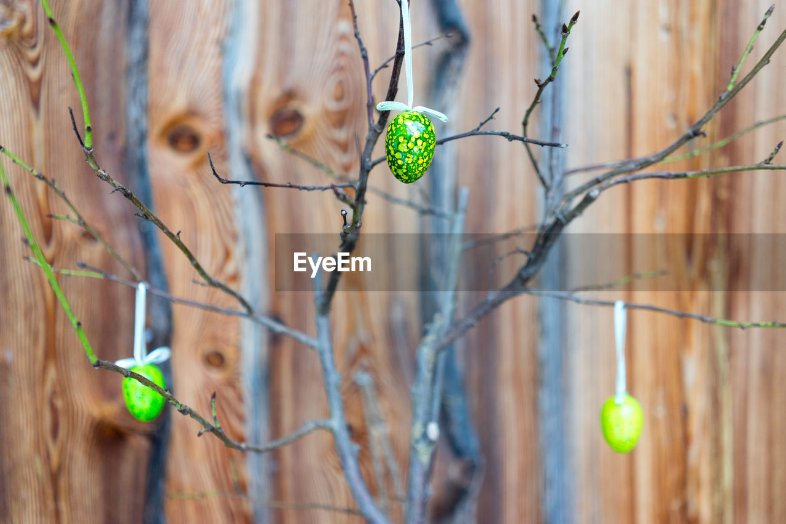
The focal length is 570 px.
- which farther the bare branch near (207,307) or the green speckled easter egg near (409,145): The bare branch.
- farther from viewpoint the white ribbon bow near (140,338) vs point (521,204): Point (521,204).
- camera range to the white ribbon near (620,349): 15.1 in.
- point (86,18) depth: 20.4 in.
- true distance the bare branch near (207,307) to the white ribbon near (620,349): 11.4 in.
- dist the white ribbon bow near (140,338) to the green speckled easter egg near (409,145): 9.1 in.
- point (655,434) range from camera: 22.8 in.
